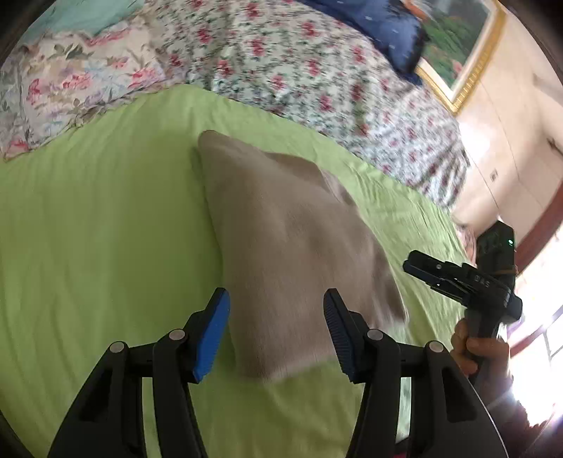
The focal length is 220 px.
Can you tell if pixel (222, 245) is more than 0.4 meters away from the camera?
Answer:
No
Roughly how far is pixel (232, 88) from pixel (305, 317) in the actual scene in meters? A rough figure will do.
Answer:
Approx. 0.55 meters
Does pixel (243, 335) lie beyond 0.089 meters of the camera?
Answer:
Yes
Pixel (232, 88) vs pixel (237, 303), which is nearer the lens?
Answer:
Pixel (237, 303)
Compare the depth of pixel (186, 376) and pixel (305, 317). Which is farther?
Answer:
Pixel (305, 317)
